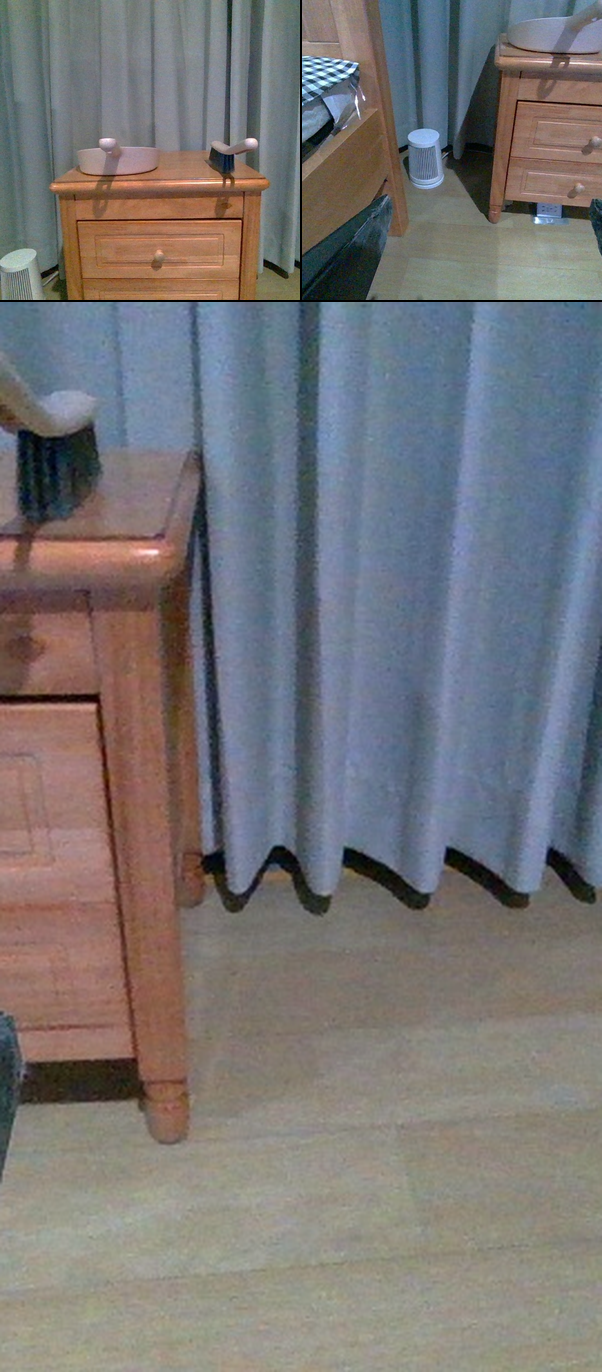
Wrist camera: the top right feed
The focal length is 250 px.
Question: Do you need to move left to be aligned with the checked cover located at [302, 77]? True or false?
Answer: True

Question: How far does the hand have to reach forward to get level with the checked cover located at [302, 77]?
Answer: Looks like 27.5 centimetres.

